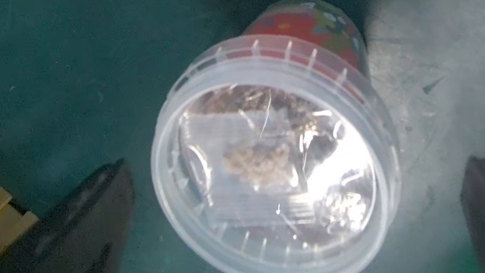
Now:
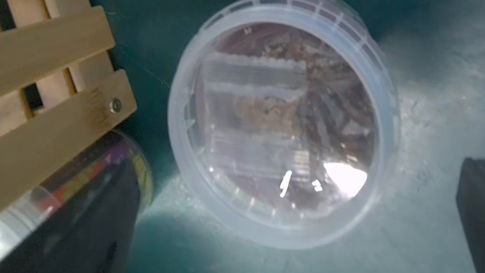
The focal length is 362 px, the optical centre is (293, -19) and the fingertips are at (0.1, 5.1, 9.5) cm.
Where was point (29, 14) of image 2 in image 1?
out of view
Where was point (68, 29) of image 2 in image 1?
out of view
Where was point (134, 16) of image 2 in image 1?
[30, 159]
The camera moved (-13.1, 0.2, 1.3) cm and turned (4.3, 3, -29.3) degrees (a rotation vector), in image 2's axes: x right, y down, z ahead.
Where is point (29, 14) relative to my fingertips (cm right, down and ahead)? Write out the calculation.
Match in image 1: out of view, so can't triangulate
Depth by eye ≈ 17.5 cm
Right of the camera = (x - centre x) · depth / focal length = (29 - 293) · 17.5 / 362 = -12.8 cm
Down from the camera = (y - centre y) · depth / focal length = (14 - (-19)) · 17.5 / 362 = 1.6 cm
Offset = (right, down, depth) - fingertips = (-12.8, 1.6, 17.5) - (0.1, 5.1, 9.5) = (-12.9, -3.5, 8.0) cm
Between the fingers? no
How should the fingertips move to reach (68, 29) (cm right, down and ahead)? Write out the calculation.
Match in image 1: out of view, so can't triangulate
Depth by eye ≈ 16.9 cm
Right of the camera = (x - centre x) · depth / focal length = (68 - 293) · 16.9 / 362 = -10.5 cm
Down from the camera = (y - centre y) · depth / focal length = (29 - (-19)) · 16.9 / 362 = 2.2 cm
Offset = (right, down, depth) - fingertips = (-10.5, 2.2, 16.9) - (0.1, 5.1, 9.5) = (-10.6, -2.9, 7.4) cm
Between the fingers? no
